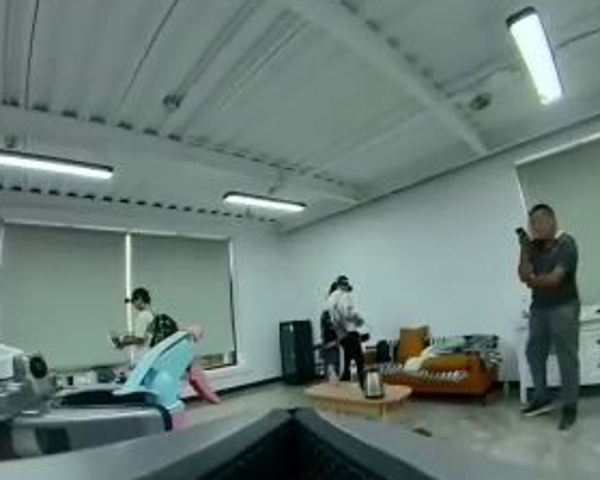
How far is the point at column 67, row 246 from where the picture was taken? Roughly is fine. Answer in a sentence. As far as I can tell, the point at column 67, row 246 is 3.9m from the camera.
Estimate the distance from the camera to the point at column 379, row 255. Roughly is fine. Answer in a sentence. The point at column 379, row 255 lies at roughly 4.7m from the camera.
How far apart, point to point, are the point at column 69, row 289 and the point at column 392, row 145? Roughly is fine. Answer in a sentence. The distance separating the point at column 69, row 289 and the point at column 392, row 145 is roughly 4.5m.
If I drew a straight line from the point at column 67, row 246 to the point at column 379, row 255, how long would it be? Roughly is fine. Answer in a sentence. Going straight from the point at column 67, row 246 to the point at column 379, row 255 covers 4.4m.
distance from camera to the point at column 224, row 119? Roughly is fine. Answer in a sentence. The distance from the camera to the point at column 224, row 119 is 2.8m.
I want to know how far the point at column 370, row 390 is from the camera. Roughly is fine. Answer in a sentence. From where the picture was taken, the point at column 370, row 390 is about 2.3m away.
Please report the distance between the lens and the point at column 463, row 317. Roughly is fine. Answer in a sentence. Relative to the camera, the point at column 463, row 317 sits at a depth of 3.7m.
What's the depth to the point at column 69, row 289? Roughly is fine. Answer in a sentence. From the lens, the point at column 69, row 289 is about 3.8m away.
